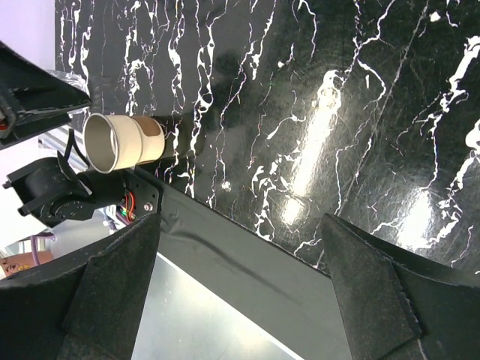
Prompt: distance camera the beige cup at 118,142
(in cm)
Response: Depth: 36.2 centimetres.

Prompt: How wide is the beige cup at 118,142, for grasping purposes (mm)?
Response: I'd say 69 millimetres.

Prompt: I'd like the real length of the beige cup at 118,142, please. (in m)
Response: 0.107 metres or so.

